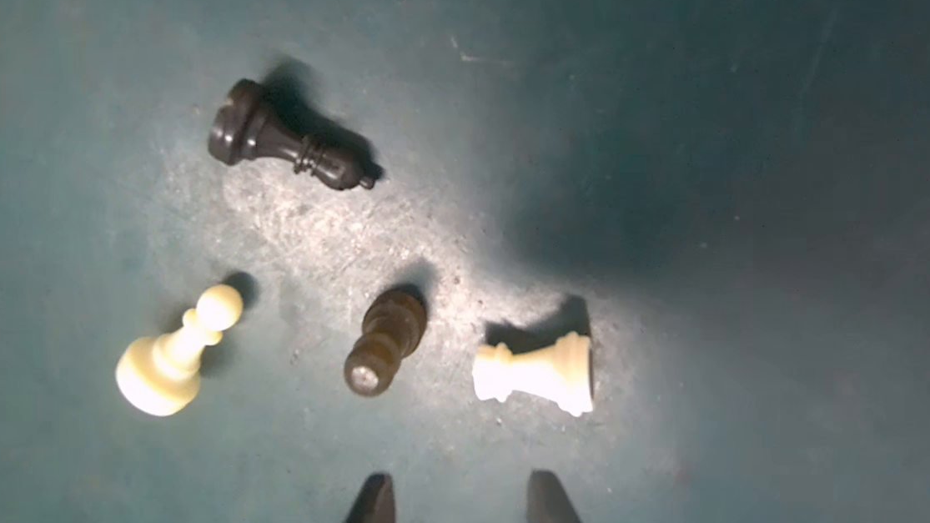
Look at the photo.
Should I advise someone starting from the black pawn located at (396, 317) to search to the left in the image for the white pawn located at (158, 369)? Yes.
In standard pixel coordinates, does the black pawn located at (396, 317) have a smaller x-coordinate than the white pawn located at (158, 369)? No.
